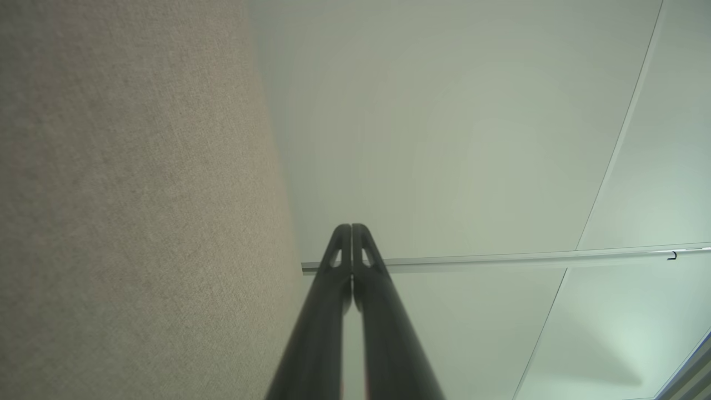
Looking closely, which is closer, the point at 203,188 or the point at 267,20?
the point at 203,188

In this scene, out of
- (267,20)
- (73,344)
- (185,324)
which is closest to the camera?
(73,344)

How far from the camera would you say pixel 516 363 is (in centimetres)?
125.0

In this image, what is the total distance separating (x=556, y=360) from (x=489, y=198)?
935mm

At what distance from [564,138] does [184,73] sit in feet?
2.938

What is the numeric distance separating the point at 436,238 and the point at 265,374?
72.9 centimetres

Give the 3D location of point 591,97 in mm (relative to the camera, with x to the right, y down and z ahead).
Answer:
(615, -300, 680)

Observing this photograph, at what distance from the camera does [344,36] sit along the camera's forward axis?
639 millimetres

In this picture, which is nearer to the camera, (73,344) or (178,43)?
(73,344)

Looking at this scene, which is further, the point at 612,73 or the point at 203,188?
the point at 612,73

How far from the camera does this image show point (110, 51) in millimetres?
148

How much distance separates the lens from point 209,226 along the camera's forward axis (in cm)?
23.5

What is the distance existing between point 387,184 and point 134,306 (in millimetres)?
725

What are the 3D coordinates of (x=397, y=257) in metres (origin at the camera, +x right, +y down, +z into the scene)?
(0.151, 0.162, 0.981)

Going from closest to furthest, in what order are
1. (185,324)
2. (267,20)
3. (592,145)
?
(185,324), (267,20), (592,145)

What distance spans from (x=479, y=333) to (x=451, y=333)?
119 mm

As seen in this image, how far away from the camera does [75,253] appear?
0.130m

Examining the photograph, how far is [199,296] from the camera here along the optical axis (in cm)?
22.0

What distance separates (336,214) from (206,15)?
0.663 metres

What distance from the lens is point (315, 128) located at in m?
0.743

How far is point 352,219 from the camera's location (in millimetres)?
886

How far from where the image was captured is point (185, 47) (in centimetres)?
21.5

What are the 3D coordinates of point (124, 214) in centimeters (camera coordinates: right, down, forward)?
(-13.7, 0.1, 15.7)
